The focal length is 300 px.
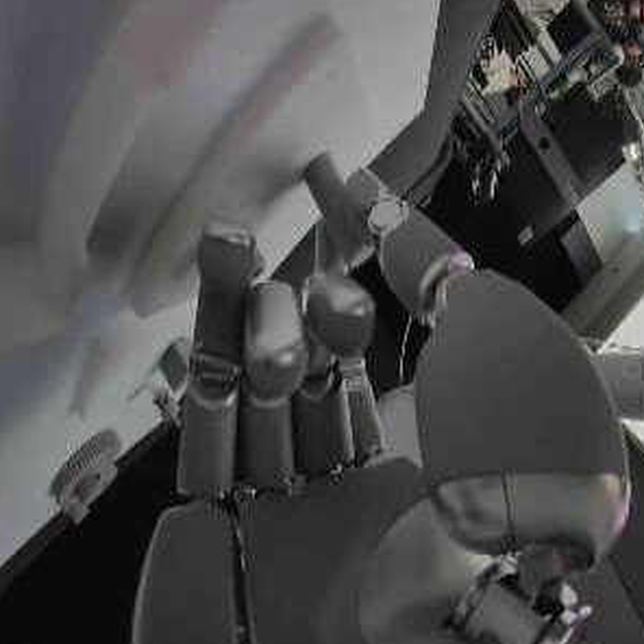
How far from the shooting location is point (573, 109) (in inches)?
24.96

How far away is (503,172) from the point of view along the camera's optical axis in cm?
89.8

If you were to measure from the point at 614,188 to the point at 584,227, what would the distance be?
551 millimetres

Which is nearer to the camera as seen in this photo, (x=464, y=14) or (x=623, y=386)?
(x=464, y=14)

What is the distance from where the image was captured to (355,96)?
0.354ft

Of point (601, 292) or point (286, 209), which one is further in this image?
point (601, 292)

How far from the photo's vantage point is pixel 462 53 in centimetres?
14.8

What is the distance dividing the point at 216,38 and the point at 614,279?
12.215 ft

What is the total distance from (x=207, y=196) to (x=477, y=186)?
122.3 centimetres

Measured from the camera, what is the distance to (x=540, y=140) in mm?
728

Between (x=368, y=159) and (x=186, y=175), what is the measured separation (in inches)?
6.19

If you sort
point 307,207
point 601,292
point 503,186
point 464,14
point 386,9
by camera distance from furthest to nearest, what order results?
point 601,292, point 503,186, point 307,207, point 464,14, point 386,9

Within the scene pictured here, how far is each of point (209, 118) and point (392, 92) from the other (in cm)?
10.5

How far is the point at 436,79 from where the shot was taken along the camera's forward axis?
0.536 feet

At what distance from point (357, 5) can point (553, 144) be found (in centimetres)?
107.6

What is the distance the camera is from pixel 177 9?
3.8 centimetres

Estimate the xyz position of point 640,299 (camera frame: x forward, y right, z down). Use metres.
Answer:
(1.565, 2.813, -0.093)

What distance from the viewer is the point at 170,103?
53 millimetres

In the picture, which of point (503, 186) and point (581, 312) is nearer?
point (503, 186)

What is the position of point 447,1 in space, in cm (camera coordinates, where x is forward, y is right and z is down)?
(9.0, 5.0, -11.6)

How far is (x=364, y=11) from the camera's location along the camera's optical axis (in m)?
0.068

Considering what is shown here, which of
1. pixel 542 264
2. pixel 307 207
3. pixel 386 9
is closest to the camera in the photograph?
pixel 386 9

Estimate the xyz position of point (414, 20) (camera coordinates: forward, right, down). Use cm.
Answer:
(8.4, 3.1, -9.4)
